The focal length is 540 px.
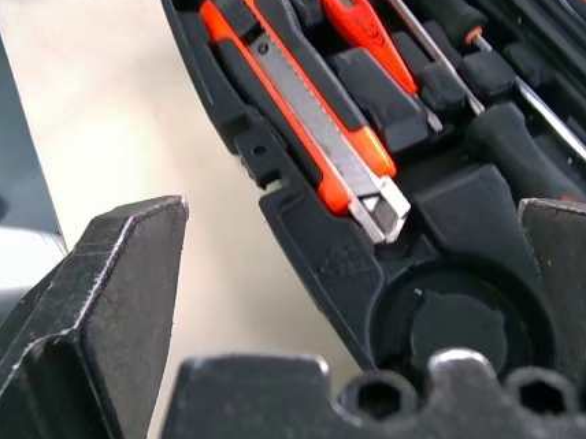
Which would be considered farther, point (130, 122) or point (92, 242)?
point (130, 122)

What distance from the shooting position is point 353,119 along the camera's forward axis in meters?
0.202

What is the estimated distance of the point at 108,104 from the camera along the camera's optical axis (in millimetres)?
219

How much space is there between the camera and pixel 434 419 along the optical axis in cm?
4.6

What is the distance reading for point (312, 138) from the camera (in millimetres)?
200

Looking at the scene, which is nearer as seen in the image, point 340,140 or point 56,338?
point 56,338

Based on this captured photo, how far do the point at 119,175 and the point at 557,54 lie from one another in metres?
0.181

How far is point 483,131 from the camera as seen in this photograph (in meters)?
0.200

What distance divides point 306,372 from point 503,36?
219mm

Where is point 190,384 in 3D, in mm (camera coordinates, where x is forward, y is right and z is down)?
(51, -9, 15)

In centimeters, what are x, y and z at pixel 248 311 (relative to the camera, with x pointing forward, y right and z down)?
(18.2, -1.4, 3.0)

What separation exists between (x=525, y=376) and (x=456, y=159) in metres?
0.169

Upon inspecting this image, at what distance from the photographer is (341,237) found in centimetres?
18.2

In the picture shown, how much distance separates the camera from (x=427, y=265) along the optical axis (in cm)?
18.2

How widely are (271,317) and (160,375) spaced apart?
97 millimetres

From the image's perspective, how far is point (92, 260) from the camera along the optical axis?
0.070 metres

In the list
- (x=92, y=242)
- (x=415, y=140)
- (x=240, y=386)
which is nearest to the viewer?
(x=240, y=386)

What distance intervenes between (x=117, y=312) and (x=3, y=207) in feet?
3.567

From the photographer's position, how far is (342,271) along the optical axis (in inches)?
6.88

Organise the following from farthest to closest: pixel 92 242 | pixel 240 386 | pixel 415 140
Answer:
pixel 415 140, pixel 92 242, pixel 240 386

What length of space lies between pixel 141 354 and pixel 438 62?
0.186m

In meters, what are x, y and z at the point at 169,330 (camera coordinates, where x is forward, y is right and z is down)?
(0.094, -0.021, 0.019)
